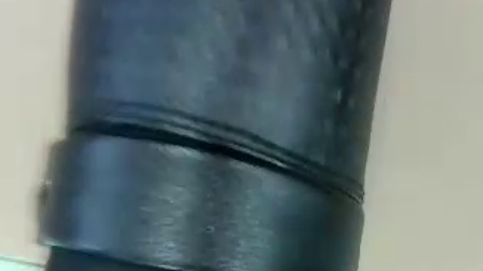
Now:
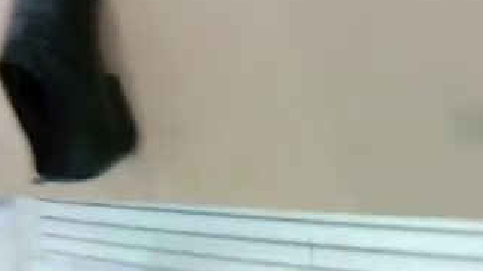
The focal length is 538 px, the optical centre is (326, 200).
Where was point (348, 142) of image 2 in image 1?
[387, 226]
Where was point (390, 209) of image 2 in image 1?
out of view
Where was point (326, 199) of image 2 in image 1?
out of view
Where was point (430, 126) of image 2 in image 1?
out of view
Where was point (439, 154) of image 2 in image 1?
out of view
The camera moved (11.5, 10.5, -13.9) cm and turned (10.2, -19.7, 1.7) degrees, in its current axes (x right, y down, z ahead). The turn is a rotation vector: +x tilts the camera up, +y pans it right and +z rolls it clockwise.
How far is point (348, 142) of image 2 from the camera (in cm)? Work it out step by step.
Same point in image 1: (387, 226)
Lens distortion: small
Corrected for the turn = (387, 226) rotated by (-10.2, 19.7, -1.7) degrees = (598, 328)
Parallax in x = 598 - 348 = 250 px
Pixels from centre = 598 - 326 = 272 px
Depth = (focal length * move right - pixels from centre * move ahead) / parallax = (538 * 11.5 - 272 * (-13.9)) / 250 = (6187 - (-3780.8)) / 250 = 9967.8 / 250 = 39.9 cm
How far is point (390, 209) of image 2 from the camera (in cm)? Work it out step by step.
Same point in image 1: out of view, so can't triangulate
Estimated depth ~ 40.9 cm
